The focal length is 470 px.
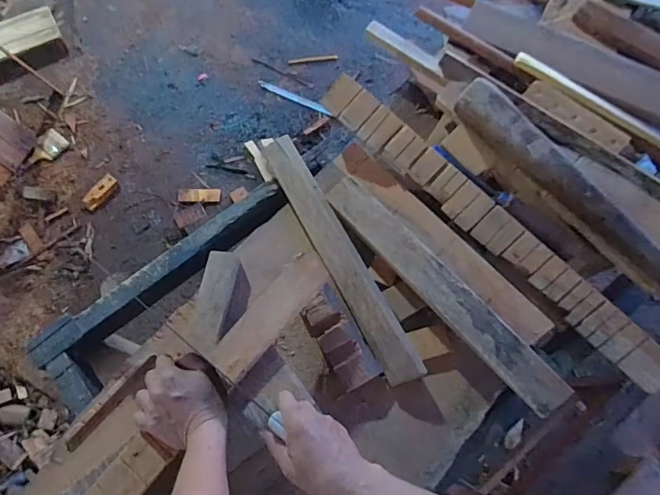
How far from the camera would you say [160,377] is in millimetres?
521

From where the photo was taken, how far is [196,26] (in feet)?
5.49

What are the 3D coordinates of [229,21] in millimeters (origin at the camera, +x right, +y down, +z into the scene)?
(-384, -837, 1700)

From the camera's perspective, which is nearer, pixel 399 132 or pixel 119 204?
pixel 399 132

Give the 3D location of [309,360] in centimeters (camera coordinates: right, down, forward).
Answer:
(-3.4, 16.3, 67.7)

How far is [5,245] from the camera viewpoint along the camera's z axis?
4.318ft

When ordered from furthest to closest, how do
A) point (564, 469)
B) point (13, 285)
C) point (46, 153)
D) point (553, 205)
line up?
point (46, 153) > point (13, 285) > point (564, 469) > point (553, 205)

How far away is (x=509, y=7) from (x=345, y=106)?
1.518 ft

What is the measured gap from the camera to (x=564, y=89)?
0.79 metres

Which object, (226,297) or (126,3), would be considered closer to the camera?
(226,297)

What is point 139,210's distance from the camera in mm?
1422

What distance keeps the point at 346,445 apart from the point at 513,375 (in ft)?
0.88

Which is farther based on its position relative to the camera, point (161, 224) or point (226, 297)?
point (161, 224)

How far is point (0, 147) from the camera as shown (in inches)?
52.79

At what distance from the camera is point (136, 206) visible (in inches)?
56.01

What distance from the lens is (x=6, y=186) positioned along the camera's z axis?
53.58 inches

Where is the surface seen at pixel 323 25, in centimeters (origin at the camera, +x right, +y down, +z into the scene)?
(-3.9, -82.3, 174.6)

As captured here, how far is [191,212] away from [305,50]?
0.75 meters

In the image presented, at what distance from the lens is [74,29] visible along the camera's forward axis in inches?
62.85

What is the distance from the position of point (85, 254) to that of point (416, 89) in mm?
1070

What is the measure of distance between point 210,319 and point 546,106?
60.9 centimetres

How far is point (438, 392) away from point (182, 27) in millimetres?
1577

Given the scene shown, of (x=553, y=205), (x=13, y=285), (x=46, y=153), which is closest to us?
(x=553, y=205)
